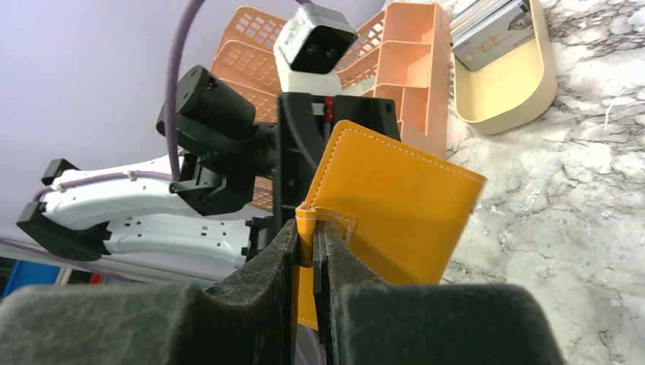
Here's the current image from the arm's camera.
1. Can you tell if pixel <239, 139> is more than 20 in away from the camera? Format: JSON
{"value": false}
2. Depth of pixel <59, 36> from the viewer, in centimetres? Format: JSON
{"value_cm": 56.3}
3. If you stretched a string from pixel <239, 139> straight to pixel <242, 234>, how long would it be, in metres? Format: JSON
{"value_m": 0.249}
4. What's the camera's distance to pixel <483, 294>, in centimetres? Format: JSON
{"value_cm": 3.3}
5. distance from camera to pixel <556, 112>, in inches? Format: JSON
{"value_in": 13.6}
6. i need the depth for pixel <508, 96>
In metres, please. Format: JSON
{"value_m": 0.398}
